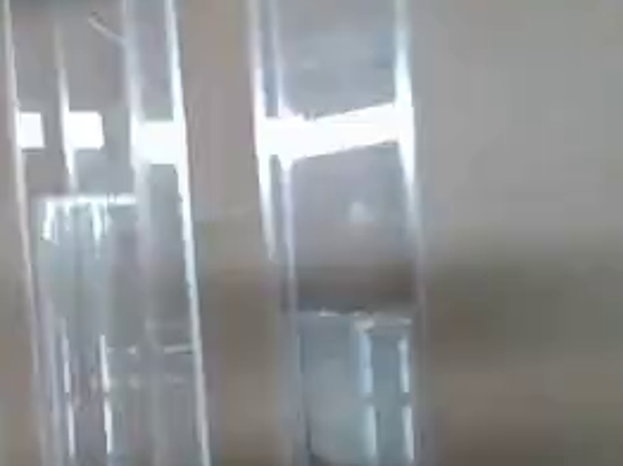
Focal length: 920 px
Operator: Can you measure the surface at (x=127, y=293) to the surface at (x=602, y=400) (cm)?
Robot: About 15.1 centimeters.
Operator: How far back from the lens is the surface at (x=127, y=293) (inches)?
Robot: Roughly 11.8 inches.
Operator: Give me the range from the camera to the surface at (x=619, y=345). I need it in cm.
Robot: Looks like 28.4 centimeters.
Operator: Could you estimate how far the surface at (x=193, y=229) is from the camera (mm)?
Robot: Looks like 296 millimeters.
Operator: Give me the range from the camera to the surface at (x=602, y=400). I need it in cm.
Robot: 28.5 centimeters from the camera.
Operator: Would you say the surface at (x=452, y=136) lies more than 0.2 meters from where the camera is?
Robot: yes
